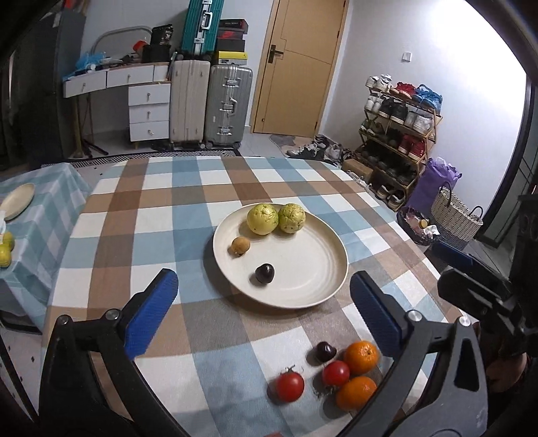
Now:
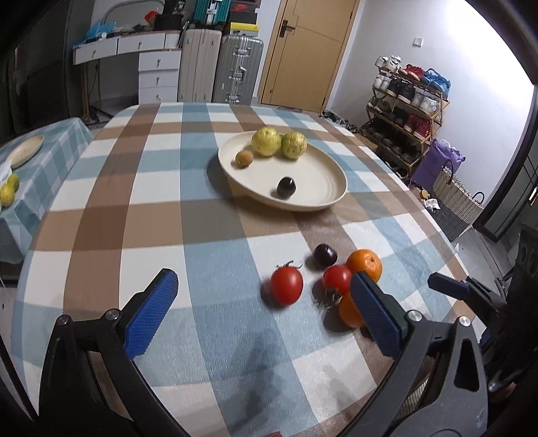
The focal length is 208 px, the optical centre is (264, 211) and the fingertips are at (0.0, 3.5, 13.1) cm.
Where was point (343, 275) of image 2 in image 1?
[341, 370]
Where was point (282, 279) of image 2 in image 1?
[286, 384]
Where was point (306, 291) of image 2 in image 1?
[307, 386]
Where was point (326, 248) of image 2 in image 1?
[325, 346]
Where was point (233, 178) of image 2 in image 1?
[231, 280]
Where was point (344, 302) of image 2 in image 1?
[342, 391]
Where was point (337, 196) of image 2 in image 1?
[338, 279]
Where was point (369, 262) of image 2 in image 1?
[366, 355]
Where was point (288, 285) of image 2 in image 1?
[291, 388]
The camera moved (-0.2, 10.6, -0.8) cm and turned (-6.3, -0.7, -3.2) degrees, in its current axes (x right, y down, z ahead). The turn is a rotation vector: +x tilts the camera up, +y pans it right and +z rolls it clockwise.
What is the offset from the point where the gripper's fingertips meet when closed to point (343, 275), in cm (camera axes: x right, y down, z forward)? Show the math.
In image 1: (341, 370)
Lens distortion: too large to triangulate
Depth by eye ≈ 20.3 cm
Right of the camera ≈ 8.5 cm
Down from the camera ≈ 6.9 cm
From the fingertips = (right, down, depth) − fingertips = (8.5, 6.9, 20.3) − (0.0, 3.5, 13.1) = (8.5, 3.4, 7.2) cm
Is that point where the fingertips would close? no
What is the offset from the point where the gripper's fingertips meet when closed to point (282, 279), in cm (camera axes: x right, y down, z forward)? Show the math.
In image 1: (286, 384)
Lens distortion: too large to triangulate
Depth by eye ≈ 18.8 cm
Right of the camera ≈ 1.7 cm
Down from the camera ≈ 6.5 cm
From the fingertips = (right, down, depth) − fingertips = (1.7, 6.5, 18.8) − (0.0, 3.5, 13.1) = (1.7, 3.0, 5.7) cm
Is that point where the fingertips would close? no
